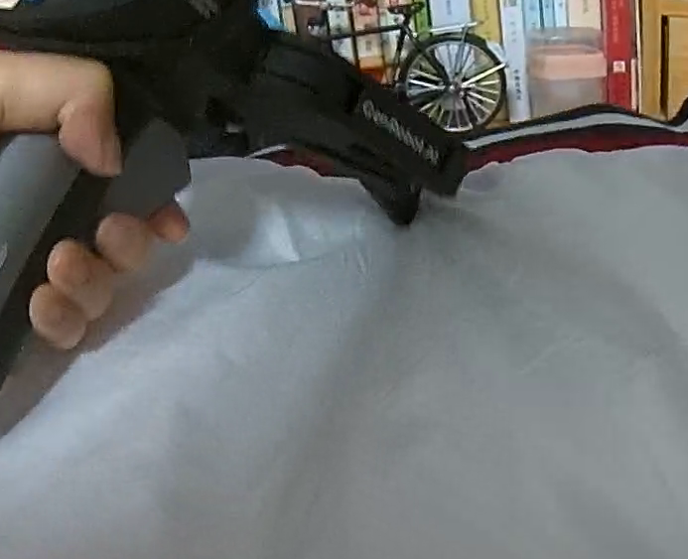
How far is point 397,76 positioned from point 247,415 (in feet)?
1.07

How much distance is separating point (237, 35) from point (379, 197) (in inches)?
3.18

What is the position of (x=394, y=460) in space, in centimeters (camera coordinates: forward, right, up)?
(16.9, 1.1, -4.2)

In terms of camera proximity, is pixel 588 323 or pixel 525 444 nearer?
pixel 525 444

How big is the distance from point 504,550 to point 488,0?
0.41 meters

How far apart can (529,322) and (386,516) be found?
71 mm

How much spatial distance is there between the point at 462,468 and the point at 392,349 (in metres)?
0.05

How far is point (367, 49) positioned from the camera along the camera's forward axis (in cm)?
47.7

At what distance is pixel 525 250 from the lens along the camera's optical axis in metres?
0.23

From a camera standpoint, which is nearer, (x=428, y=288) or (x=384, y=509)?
(x=384, y=509)

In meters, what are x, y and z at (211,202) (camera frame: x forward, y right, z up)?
(0.287, -0.052, 0.031)

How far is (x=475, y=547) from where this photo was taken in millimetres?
143

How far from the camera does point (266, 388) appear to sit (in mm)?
197

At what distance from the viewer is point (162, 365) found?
0.21 m

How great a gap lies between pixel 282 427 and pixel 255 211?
111 mm

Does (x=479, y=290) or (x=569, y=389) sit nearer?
(x=569, y=389)

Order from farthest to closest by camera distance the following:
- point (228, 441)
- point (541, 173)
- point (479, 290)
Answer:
point (541, 173)
point (479, 290)
point (228, 441)

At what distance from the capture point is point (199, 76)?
0.20 meters

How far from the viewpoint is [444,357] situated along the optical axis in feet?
0.64

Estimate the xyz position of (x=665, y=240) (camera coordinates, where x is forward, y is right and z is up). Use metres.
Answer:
(0.210, 0.096, 0.014)

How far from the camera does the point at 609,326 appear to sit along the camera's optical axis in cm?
18.8

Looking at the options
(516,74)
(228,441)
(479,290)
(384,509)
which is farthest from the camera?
(516,74)

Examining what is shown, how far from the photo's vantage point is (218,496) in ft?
0.55
